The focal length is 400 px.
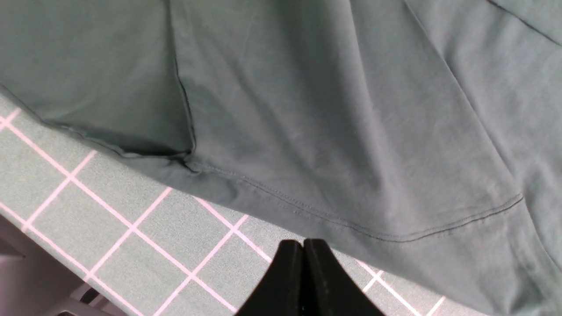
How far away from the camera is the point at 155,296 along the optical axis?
262 mm

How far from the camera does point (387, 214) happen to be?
0.273 meters

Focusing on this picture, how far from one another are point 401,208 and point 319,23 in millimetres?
135

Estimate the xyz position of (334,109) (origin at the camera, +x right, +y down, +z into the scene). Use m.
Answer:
(0.029, -0.036, 0.257)

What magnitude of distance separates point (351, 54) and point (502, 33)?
0.363 ft

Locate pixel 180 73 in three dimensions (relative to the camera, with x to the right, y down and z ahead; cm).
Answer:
(-6.8, -5.8, 24.9)

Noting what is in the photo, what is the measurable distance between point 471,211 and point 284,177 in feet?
0.448

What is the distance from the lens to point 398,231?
10.90 inches

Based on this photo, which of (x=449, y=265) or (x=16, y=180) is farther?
(x=449, y=265)

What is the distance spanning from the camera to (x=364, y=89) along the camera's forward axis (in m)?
0.259

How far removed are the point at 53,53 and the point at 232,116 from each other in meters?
0.114

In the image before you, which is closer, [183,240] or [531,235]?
[183,240]

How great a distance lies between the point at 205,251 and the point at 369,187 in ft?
0.383

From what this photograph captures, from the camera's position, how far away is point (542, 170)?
0.287m

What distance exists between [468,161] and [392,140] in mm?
57

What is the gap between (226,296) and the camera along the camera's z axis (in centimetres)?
26.6

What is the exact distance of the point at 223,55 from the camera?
0.824ft

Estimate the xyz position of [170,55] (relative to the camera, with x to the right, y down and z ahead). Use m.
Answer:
(-0.074, -0.068, 0.249)

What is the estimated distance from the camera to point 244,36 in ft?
0.827

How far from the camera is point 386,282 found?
11.29 inches
